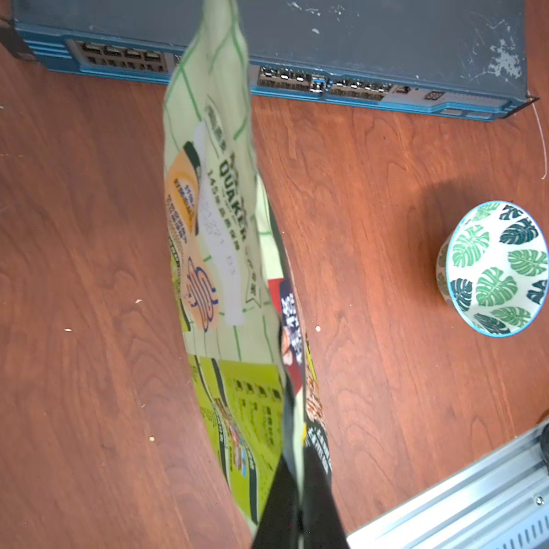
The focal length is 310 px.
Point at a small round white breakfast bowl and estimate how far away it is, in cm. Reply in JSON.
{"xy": [492, 260], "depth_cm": 34.2}
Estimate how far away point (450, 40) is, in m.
0.289
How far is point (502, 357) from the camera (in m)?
0.370
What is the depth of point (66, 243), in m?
0.252
